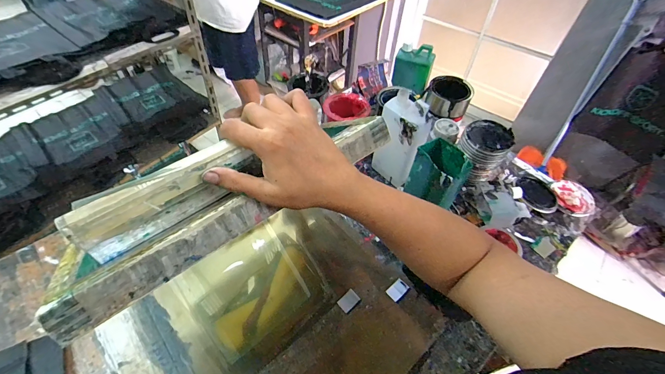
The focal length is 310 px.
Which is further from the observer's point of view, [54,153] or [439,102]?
[54,153]

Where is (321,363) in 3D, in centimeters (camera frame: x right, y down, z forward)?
(-1.9, 30.5, 54.3)

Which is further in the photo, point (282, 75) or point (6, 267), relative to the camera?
point (282, 75)

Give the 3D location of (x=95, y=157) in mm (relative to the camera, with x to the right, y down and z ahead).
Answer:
(-967, -121, 1272)

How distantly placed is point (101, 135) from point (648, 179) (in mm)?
2553

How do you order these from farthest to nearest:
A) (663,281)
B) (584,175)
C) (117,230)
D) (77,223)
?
(584,175) > (663,281) > (117,230) > (77,223)

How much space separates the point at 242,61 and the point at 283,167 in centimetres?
169.8

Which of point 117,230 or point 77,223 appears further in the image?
point 117,230

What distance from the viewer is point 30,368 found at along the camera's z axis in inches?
19.43

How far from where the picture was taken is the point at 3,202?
3.771ft

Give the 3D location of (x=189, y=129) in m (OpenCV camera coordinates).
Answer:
(-0.659, -0.264, 1.441)

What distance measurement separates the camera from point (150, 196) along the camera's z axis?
28.2cm

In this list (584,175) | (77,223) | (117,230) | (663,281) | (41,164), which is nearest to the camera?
(77,223)

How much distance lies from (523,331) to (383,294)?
33.7cm

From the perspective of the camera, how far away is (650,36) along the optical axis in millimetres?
1401

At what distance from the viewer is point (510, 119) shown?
2.245 meters

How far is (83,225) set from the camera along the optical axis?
25.3cm

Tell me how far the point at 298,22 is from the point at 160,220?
165.3cm

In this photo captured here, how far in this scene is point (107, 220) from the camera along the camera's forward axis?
0.866ft

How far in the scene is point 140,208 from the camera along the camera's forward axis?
0.280 m

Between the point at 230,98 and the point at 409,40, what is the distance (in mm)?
1386

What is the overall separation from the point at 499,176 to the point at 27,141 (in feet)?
5.933

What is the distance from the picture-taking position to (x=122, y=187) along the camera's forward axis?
0.903ft
